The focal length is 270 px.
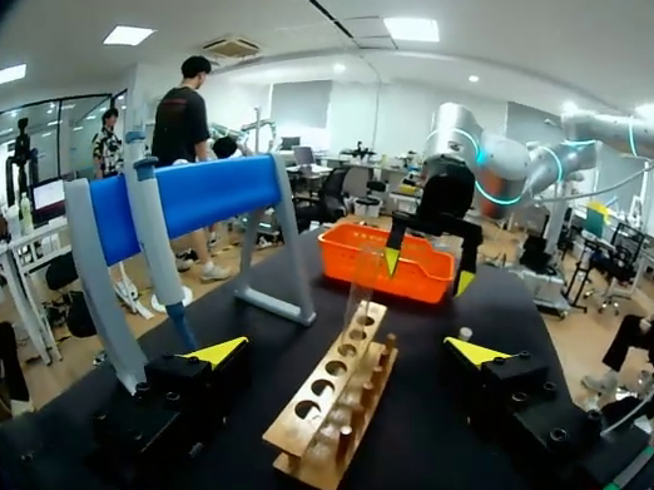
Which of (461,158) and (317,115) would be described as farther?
(317,115)

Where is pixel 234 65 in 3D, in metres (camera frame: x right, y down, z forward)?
(-1.756, -3.283, 3.881)

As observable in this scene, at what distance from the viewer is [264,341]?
0.391m

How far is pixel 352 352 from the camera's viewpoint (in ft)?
0.924

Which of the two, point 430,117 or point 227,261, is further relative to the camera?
point 430,117

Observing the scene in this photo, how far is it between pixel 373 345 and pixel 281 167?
299 mm

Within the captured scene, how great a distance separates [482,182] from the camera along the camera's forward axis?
420 millimetres

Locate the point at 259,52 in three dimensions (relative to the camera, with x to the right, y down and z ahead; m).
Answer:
(-1.150, -3.133, 3.405)

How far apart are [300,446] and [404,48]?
420.2cm

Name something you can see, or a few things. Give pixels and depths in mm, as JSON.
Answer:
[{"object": "rack", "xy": [335, 401], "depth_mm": 210}]

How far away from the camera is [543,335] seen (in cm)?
39.4

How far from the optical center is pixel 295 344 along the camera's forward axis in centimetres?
39.4

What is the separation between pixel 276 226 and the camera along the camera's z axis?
278.4 centimetres

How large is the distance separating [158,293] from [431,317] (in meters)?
0.453

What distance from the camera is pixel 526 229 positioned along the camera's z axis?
3.766 metres

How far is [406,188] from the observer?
5.868ft

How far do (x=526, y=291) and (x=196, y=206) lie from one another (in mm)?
759

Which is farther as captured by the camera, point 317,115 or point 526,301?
point 317,115
